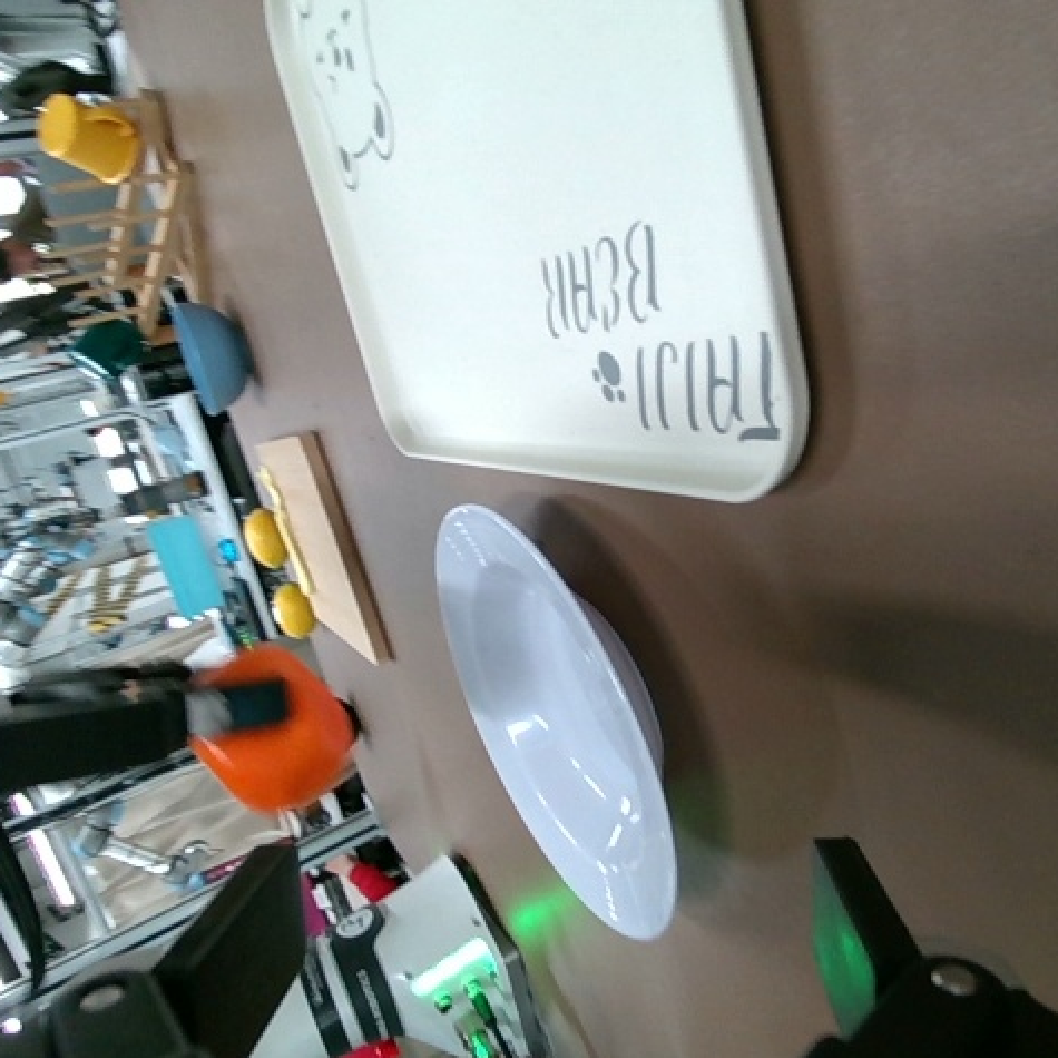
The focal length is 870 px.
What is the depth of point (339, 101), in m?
0.452
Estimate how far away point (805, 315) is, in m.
0.226
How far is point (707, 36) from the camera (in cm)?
21.6
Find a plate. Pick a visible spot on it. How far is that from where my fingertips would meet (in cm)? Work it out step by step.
Where the fingertips would meet: pixel (559, 852), depth ≈ 16.4 cm
Plate: pixel (553, 689), depth ≈ 46.1 cm
Forward = object depth - fingertip depth = 46.1 - 16.4 = 29.7 cm
Right of the fingertips ≈ -2.2 cm
Down from the fingertips ≈ 2.1 cm
Distance = sqrt(forward^2 + right^2 + down^2) = sqrt(29.7^2 + (-2.2)^2 + 2.1^2) = 29.9 cm
